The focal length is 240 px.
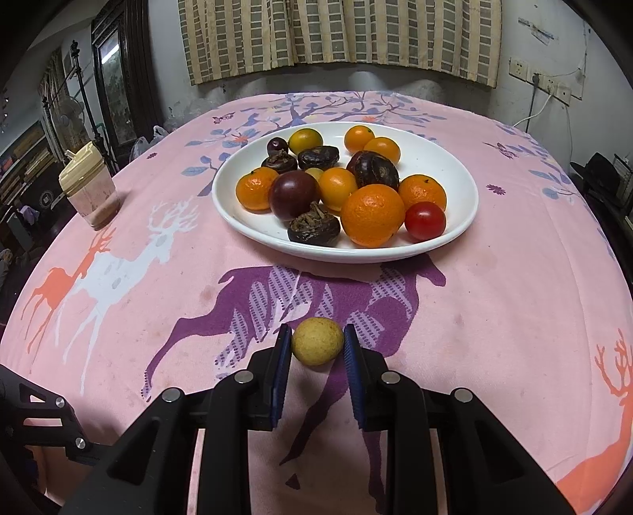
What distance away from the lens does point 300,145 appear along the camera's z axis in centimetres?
25.6

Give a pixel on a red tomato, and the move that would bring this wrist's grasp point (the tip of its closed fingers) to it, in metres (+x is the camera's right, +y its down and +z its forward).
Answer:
[424,221], offset (0.071, -0.070, 0.024)

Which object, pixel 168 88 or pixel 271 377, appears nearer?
pixel 271 377

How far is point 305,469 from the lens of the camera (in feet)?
0.306

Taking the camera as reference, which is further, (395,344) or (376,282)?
(376,282)

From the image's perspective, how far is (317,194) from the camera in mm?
178

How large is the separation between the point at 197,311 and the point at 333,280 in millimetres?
100

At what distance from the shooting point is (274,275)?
17.3 centimetres

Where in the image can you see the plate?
(455, 174)

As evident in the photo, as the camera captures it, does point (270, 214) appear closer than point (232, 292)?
No

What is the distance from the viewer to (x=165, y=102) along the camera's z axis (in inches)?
42.30

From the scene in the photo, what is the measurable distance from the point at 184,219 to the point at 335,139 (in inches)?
8.45

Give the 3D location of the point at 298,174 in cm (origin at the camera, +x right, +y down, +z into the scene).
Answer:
(-1.5, -7.1, 17.3)

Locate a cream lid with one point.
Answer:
(82, 166)

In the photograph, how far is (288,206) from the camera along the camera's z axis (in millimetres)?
175

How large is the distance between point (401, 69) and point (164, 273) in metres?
1.068

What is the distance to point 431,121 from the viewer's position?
0.384 metres

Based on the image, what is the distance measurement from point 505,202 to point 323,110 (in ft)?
1.251

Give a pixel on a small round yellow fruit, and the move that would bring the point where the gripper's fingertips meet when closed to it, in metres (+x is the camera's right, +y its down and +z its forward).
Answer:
(317, 341), offset (-0.001, -0.003, -0.017)

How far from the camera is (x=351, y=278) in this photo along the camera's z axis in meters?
0.167

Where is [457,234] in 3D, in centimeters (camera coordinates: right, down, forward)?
(9.3, -2.4, 14.4)
